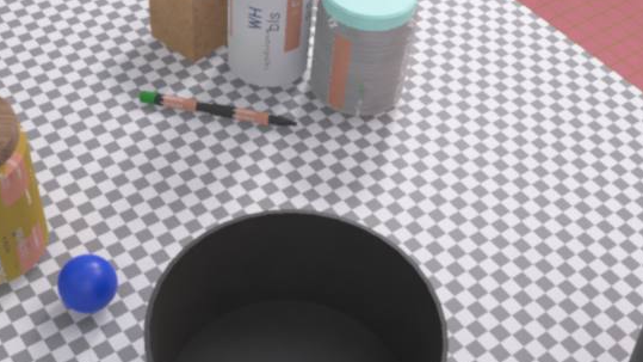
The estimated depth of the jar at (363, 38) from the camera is 67.8 cm.
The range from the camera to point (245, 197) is 67.3 cm.
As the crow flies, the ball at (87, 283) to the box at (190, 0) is 27.2 cm.
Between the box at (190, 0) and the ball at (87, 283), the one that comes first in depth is the ball.
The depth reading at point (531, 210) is 68.9 cm.
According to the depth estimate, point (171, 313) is 53.0 cm from the camera.
